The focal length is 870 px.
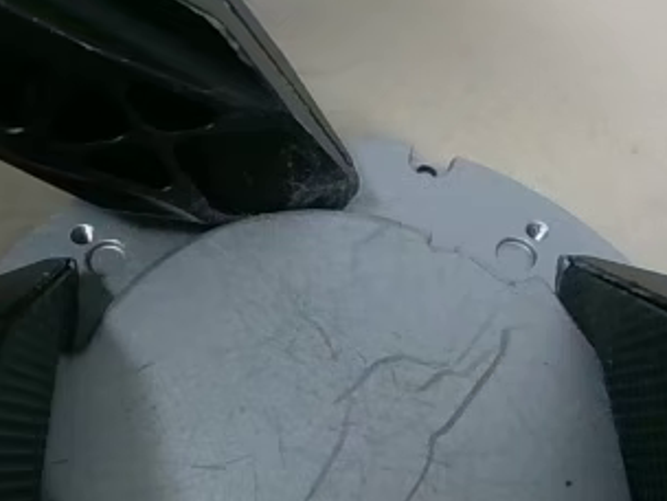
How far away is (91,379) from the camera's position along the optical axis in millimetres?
90

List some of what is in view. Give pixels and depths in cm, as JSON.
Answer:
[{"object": "lid", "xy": [336, 475], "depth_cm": 8.7}]

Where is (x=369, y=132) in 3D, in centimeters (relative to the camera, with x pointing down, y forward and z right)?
(-1.8, 13.4, 0.6)

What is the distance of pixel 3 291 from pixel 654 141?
100mm

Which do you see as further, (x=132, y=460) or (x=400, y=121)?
(x=400, y=121)

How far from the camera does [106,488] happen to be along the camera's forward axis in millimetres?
84

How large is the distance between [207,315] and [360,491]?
0.024 m

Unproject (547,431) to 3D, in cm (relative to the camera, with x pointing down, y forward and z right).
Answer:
(1.8, 9.2, 2.1)

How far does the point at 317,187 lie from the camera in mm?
102

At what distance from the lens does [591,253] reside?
0.110 meters

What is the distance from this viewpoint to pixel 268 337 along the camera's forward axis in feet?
0.307

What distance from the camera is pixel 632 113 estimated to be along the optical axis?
0.456 ft

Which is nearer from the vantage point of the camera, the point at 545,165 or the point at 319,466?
the point at 319,466

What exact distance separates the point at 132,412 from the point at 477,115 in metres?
0.075

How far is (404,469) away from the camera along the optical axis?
0.088 m

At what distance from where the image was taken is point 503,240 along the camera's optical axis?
10.9 cm
